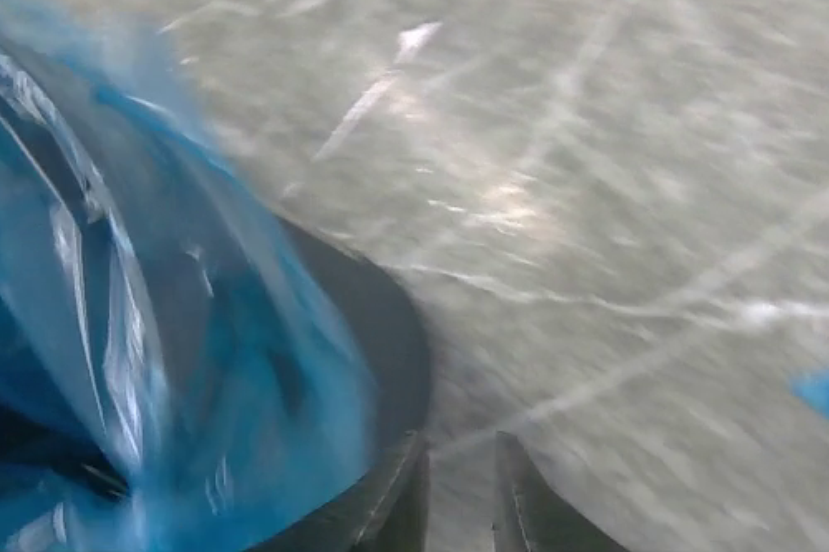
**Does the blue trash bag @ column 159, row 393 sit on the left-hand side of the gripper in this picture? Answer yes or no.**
yes

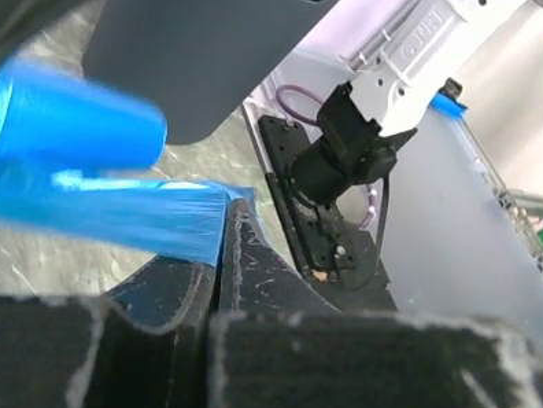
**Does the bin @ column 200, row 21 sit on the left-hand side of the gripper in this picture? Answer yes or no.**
yes

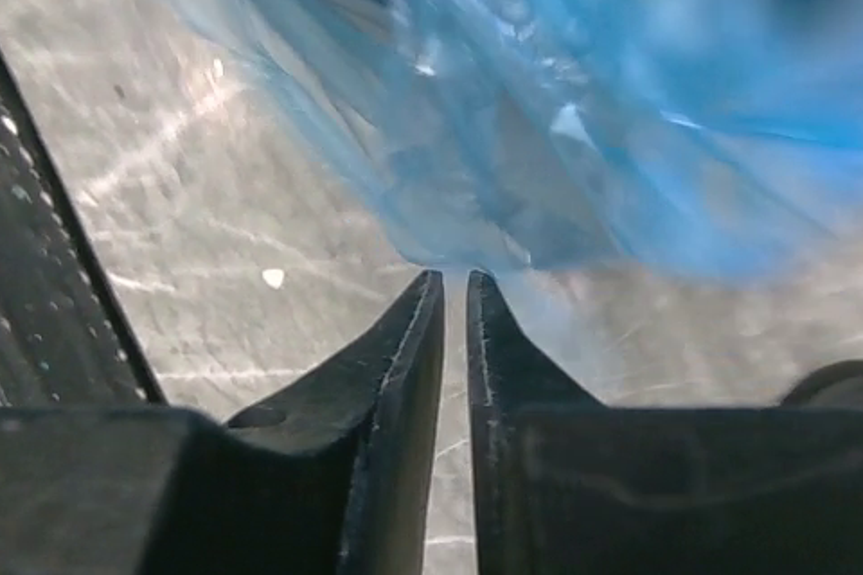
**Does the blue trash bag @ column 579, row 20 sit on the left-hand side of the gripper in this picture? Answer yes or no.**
no

